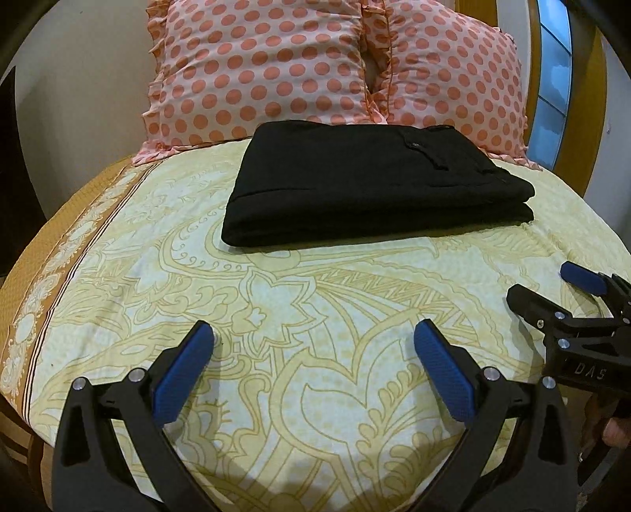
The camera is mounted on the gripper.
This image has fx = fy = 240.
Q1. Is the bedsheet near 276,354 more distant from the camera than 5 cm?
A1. yes

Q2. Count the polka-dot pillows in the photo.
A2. Two pillows

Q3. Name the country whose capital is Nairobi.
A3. Nairobi is the capital of Kenya.

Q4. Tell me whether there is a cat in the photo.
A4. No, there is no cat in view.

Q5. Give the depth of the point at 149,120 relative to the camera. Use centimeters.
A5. 36.4

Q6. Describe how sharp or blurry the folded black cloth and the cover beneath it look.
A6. They look fairly sharp and in focus.

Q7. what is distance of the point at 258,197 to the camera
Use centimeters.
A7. 16.6

